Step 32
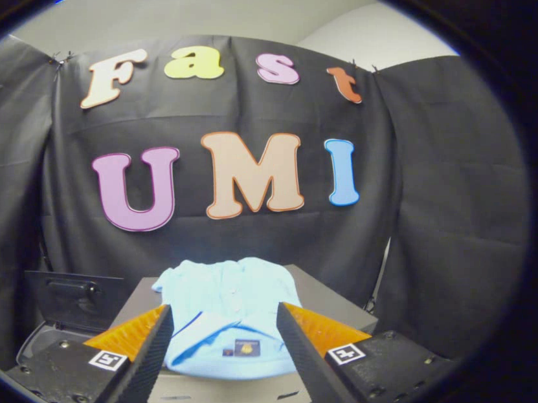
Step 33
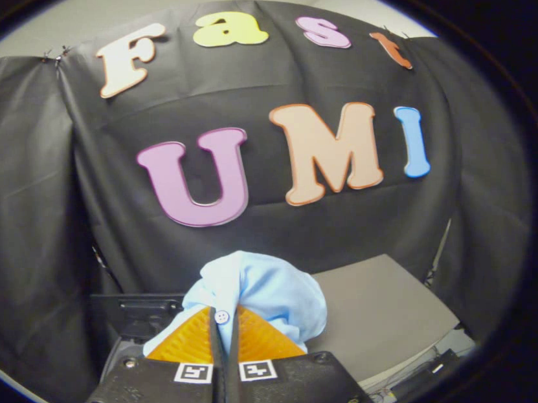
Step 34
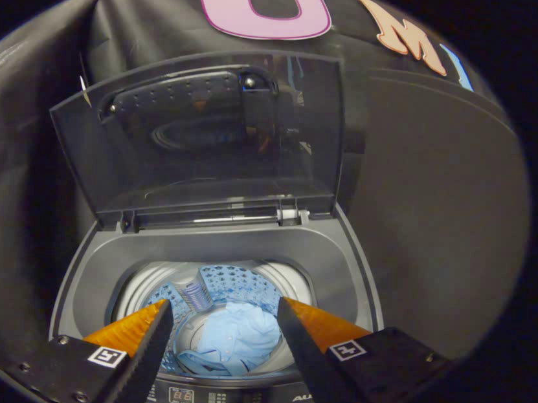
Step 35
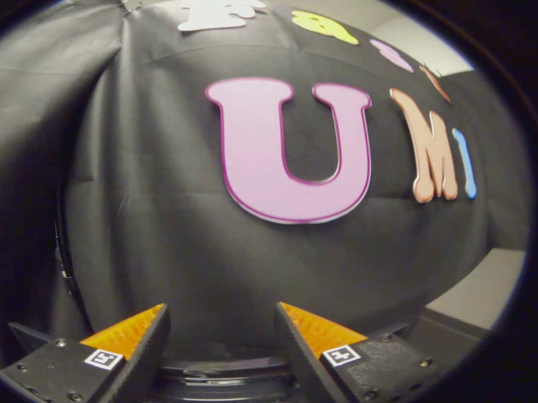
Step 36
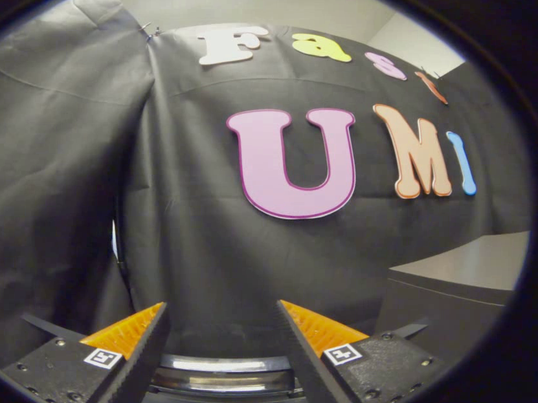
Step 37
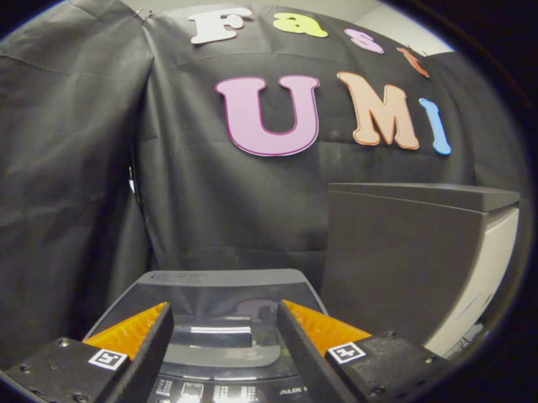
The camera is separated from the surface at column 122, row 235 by 402 mm.
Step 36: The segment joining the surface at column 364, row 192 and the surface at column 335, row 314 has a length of 339 mm.
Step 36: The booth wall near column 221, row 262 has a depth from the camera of 436 mm.
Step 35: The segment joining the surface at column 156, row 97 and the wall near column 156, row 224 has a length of 273 mm.
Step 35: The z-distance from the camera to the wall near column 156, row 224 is 304 mm.
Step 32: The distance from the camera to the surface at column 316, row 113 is 752 mm.
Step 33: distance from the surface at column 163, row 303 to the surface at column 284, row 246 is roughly 399 mm
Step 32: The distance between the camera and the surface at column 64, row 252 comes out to 448 mm.
